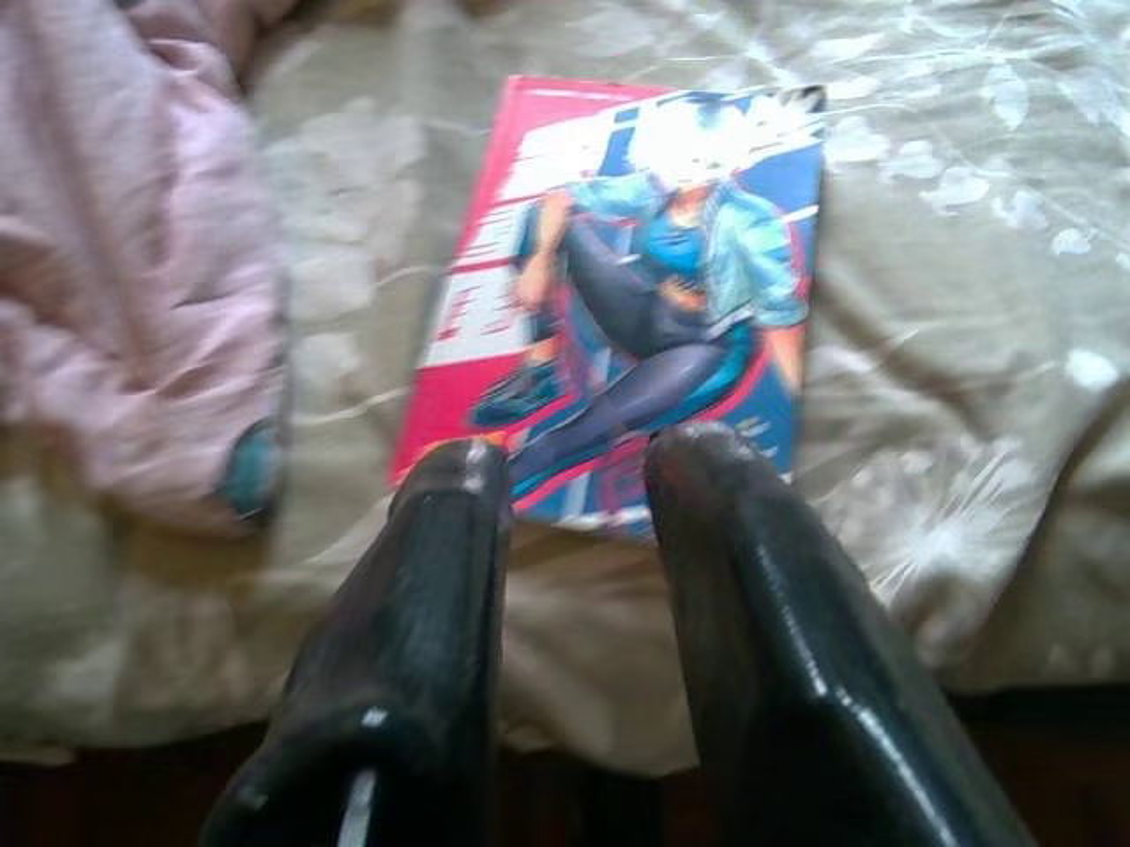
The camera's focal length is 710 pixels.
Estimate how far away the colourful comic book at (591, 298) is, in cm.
28.2
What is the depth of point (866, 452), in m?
0.271
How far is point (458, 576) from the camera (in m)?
0.063
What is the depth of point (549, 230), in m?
0.301
